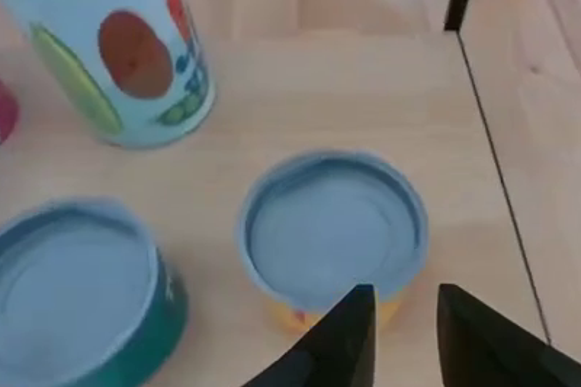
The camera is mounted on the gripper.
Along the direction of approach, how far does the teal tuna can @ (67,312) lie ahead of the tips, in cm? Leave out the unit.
3.4

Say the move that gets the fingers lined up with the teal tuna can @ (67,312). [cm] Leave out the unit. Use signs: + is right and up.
[-10.5, -2.4]

